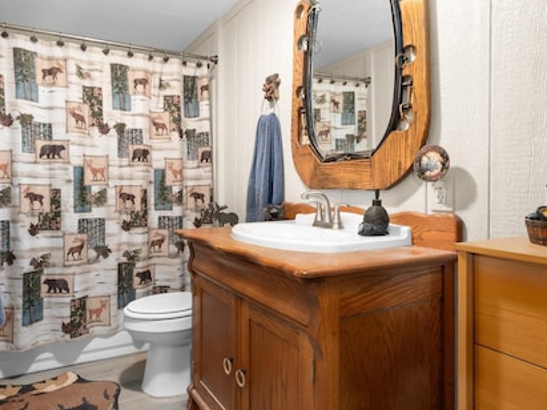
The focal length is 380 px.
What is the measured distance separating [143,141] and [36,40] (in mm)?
897

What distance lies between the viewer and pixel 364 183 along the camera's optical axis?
1612mm

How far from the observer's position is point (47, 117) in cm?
220

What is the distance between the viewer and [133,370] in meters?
2.35

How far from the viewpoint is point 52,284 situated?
2259 millimetres

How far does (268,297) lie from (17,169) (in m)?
1.85

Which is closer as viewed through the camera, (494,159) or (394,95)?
(494,159)

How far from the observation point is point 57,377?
7.25 ft

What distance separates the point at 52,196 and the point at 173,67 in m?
1.23

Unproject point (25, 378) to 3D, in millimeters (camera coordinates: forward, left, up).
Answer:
(2192, 1521, -1061)

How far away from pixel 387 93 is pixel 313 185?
57 centimetres

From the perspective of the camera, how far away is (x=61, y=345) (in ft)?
7.74

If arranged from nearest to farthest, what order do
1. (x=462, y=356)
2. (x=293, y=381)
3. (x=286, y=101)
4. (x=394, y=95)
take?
(x=462, y=356) → (x=293, y=381) → (x=394, y=95) → (x=286, y=101)

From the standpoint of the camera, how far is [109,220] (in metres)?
2.45

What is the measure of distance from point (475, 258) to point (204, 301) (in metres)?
1.07

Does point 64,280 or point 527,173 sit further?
point 64,280

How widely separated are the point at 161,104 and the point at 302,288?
206 cm

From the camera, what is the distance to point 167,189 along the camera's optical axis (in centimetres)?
266

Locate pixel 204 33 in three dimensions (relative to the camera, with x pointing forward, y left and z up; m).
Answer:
(2.93, 0.57, 1.39)

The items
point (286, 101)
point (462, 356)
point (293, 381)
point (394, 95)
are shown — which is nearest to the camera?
point (462, 356)

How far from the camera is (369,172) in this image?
5.20 feet

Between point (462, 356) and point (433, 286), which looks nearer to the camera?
point (462, 356)

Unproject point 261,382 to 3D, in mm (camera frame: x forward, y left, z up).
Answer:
(1259, 47, -577)
